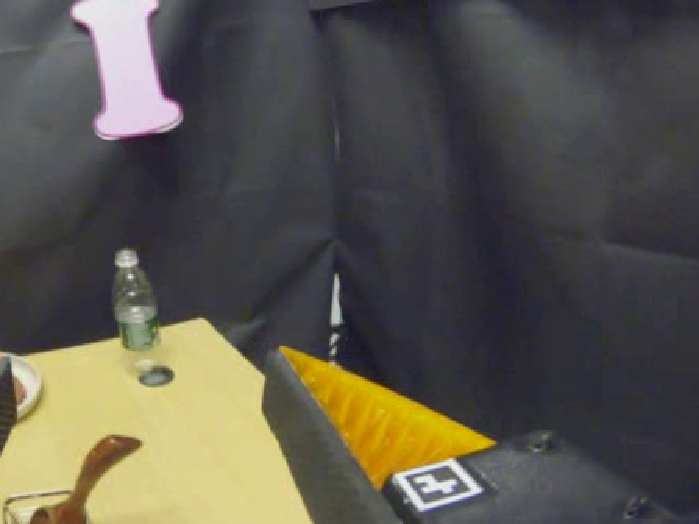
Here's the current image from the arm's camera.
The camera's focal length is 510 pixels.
depth to the surface at 97,309:
901 mm
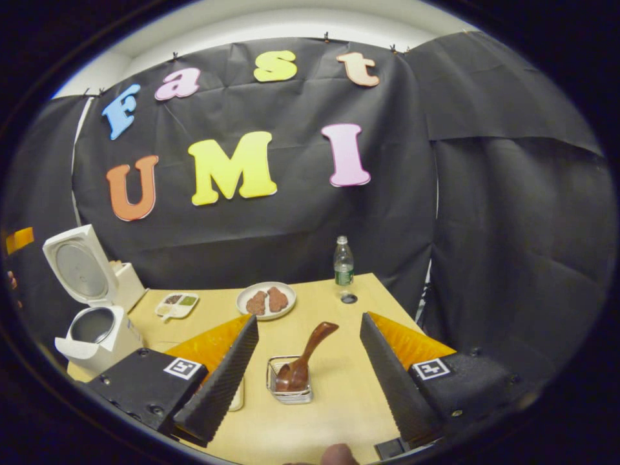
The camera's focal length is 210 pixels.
depth to the plastic bottle @ 342,262:
627 mm
